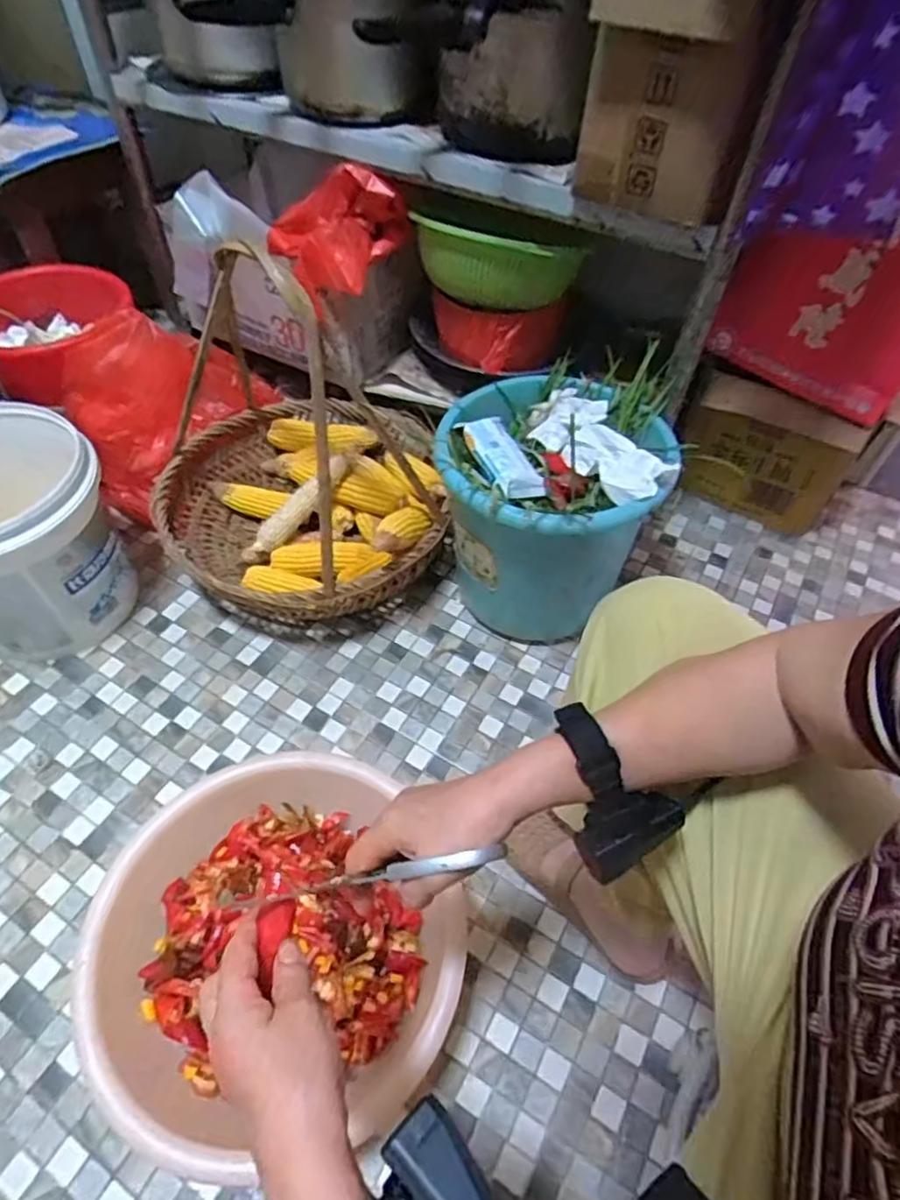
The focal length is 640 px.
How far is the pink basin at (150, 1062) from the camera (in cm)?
64.6
